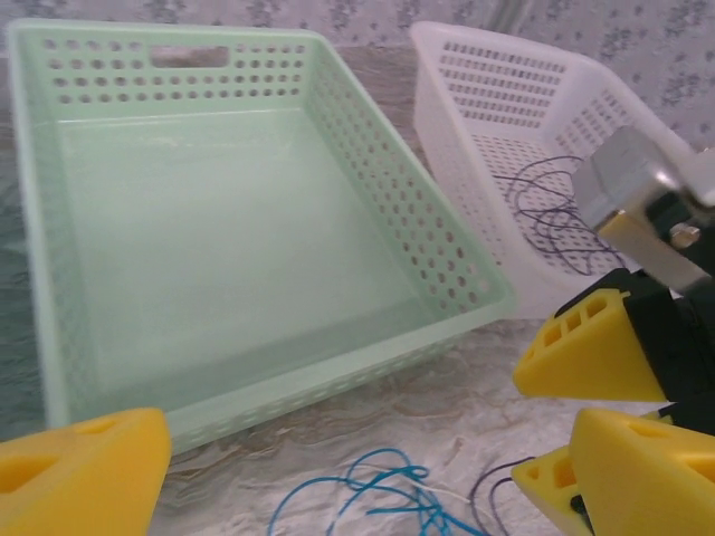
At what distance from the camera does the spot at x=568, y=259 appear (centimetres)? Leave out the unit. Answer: 43.9
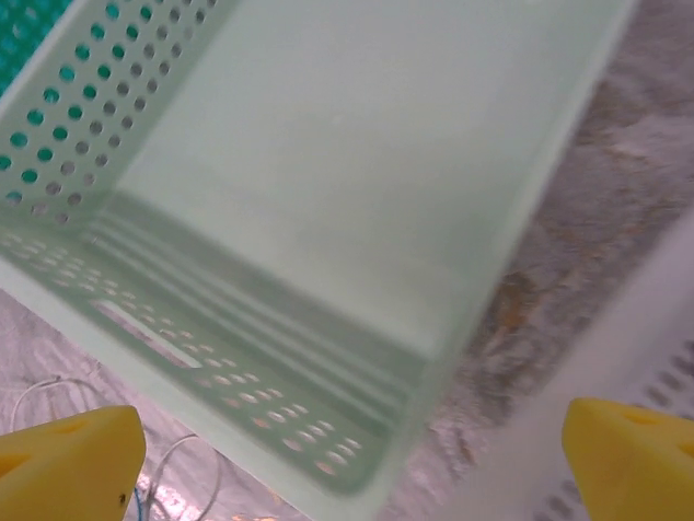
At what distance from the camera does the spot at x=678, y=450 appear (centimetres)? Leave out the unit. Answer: 6.8
